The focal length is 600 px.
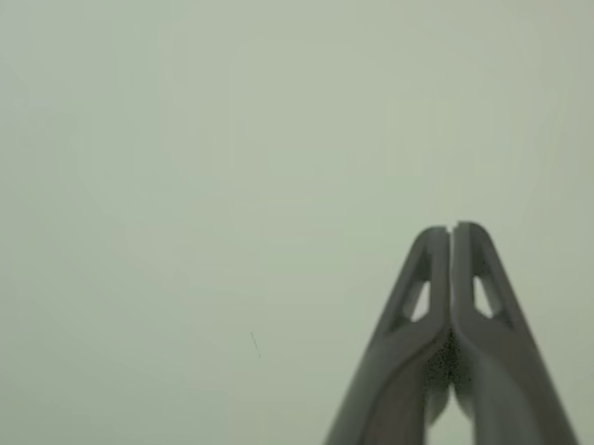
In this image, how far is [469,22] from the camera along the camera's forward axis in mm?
648

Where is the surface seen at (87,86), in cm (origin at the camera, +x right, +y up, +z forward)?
(-24.0, 15.8, 79.0)

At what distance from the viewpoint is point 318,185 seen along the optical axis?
0.782 m

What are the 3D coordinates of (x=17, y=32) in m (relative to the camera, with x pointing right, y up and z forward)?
(-0.308, 0.214, 0.775)

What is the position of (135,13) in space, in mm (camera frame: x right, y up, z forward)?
(-171, 229, 734)

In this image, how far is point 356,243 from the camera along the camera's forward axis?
31.85 inches

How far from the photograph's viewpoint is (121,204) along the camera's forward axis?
860 mm

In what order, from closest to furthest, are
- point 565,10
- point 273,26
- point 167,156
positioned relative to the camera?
point 565,10
point 273,26
point 167,156

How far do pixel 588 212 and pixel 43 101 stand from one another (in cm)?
68.3

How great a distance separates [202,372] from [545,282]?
542mm

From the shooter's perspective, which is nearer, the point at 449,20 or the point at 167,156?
the point at 449,20

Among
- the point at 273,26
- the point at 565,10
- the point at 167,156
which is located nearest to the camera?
the point at 565,10

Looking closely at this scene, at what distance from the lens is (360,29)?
68.3cm

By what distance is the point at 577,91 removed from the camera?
65.0 cm

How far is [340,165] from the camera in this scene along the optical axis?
76.5 cm

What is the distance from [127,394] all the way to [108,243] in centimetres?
28.9

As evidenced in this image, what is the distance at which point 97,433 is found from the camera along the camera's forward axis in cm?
110.8

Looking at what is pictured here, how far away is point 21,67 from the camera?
796 mm

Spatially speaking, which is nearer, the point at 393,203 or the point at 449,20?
the point at 449,20

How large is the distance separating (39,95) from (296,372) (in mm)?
499

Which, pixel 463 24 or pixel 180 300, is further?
pixel 180 300

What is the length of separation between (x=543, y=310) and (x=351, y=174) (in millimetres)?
332

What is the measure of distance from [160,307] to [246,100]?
34.8 cm
